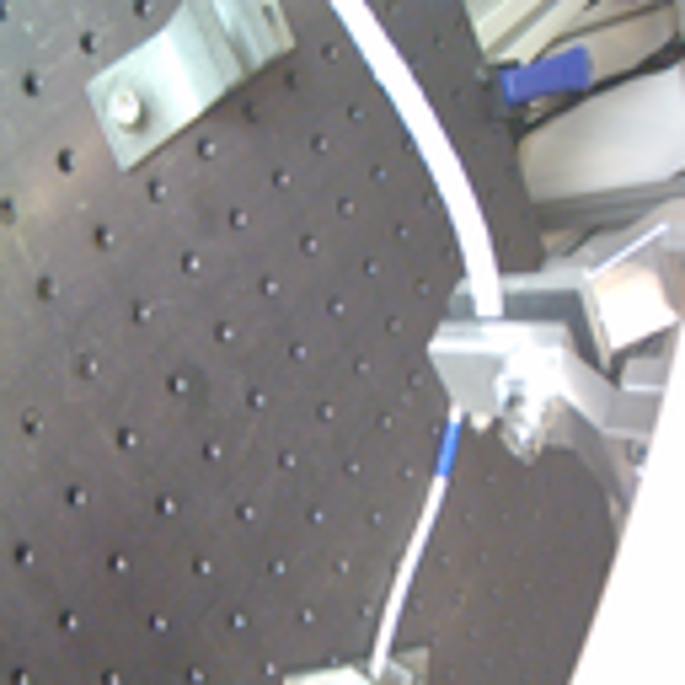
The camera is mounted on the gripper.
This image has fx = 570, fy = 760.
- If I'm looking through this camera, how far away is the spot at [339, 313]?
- 26.3 centimetres
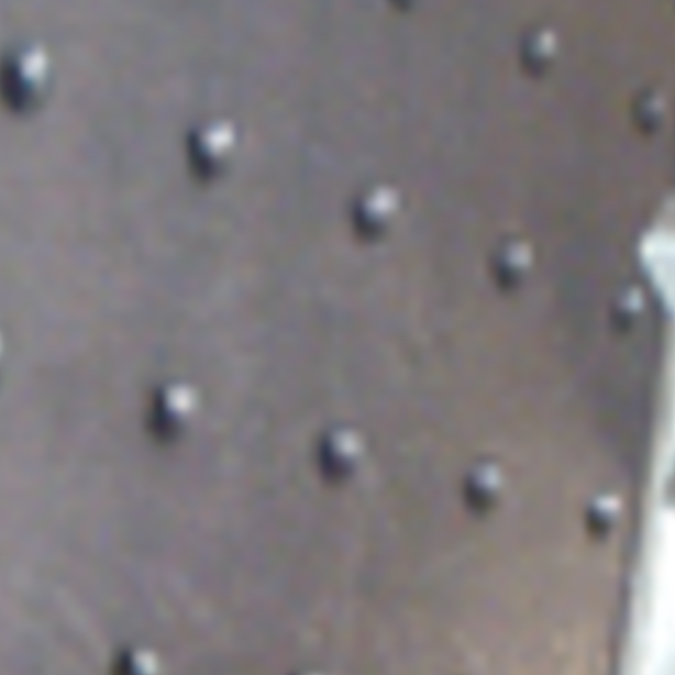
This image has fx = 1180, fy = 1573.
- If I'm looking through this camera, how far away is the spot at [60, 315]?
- 13.8 centimetres
